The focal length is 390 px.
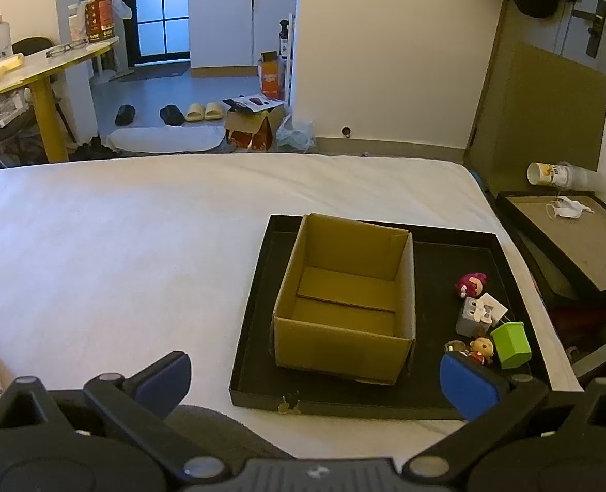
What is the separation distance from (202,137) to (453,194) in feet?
4.872

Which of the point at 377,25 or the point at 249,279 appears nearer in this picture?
the point at 249,279

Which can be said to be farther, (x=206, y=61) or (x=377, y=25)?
(x=206, y=61)

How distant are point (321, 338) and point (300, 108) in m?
1.586

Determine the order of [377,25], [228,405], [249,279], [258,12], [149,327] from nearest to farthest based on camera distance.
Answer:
[228,405] < [149,327] < [249,279] < [377,25] < [258,12]

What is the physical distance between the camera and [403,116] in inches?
72.14

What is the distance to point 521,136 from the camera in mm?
904

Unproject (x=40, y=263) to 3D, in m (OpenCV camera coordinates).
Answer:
(-0.498, 0.027, 0.608)

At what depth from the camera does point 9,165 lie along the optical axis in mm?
1318

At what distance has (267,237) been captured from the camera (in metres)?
0.650

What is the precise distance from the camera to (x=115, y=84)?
2.768 meters

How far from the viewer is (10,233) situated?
670 mm

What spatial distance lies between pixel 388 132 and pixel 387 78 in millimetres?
293

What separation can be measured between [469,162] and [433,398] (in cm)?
173.2

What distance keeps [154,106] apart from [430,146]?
1.780 metres

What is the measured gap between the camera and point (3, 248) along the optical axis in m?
0.634

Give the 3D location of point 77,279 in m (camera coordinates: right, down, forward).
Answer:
(-0.390, 0.053, 0.584)

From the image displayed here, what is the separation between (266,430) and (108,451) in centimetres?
40.4

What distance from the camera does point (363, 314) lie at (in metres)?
0.543

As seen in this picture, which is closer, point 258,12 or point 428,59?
point 428,59

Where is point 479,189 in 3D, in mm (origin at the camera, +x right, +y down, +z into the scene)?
(408, -136, 828)

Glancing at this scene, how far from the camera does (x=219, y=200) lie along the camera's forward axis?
2.495 ft

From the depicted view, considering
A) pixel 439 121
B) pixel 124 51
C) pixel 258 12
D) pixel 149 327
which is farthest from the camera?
pixel 124 51
